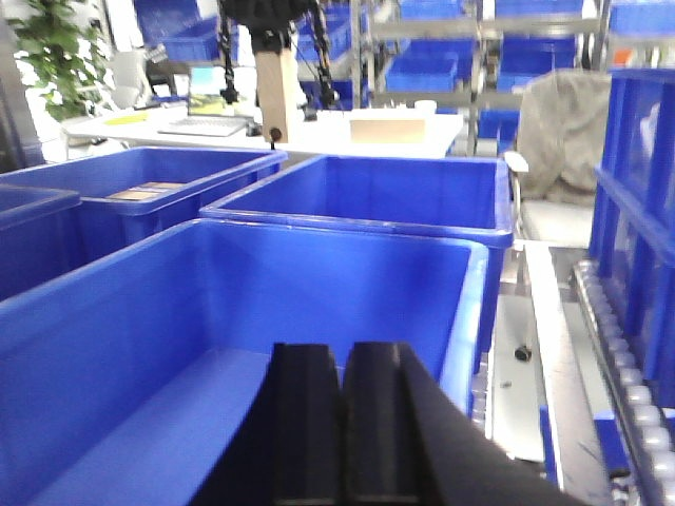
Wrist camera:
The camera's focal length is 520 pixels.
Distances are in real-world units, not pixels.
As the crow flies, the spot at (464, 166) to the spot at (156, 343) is 23.7 inches.
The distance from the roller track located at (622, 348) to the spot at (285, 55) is 51.3 inches.
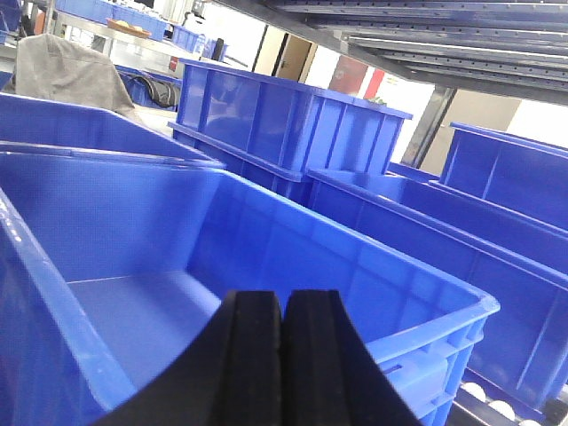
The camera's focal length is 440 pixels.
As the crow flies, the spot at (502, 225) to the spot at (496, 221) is 0.6 inches.
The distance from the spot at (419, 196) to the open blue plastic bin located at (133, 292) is 26.2 inches.
